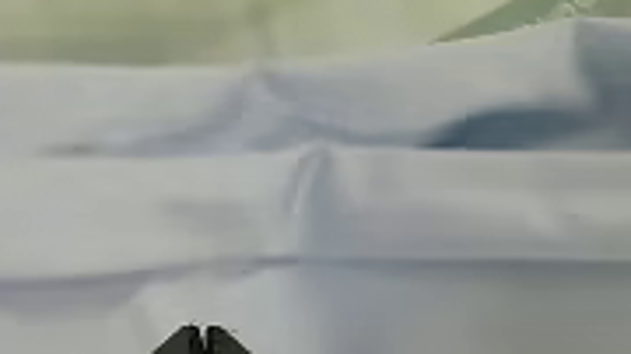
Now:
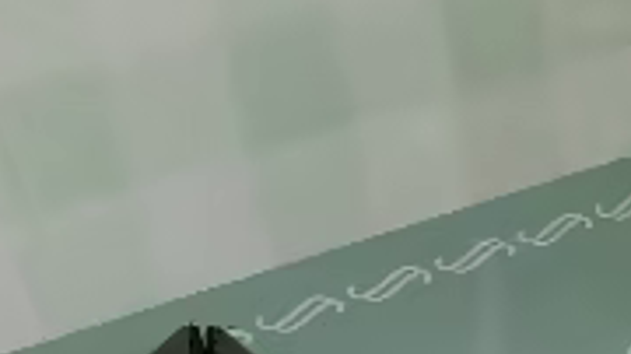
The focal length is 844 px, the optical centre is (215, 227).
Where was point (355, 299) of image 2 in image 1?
out of view
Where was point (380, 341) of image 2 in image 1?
out of view
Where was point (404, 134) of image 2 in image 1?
out of view
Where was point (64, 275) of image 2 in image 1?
out of view
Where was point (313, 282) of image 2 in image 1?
out of view
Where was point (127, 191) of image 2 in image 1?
out of view
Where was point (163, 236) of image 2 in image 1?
out of view
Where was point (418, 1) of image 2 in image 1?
out of view
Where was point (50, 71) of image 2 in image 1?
out of view
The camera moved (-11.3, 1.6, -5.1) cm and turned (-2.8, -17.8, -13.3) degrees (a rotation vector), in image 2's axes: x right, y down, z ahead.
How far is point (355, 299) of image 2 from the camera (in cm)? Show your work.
Same point in image 1: out of view, so can't triangulate
Depth ≈ 29.8 cm
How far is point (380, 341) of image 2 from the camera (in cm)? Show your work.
Same point in image 1: out of view, so can't triangulate
Depth ≈ 30.3 cm
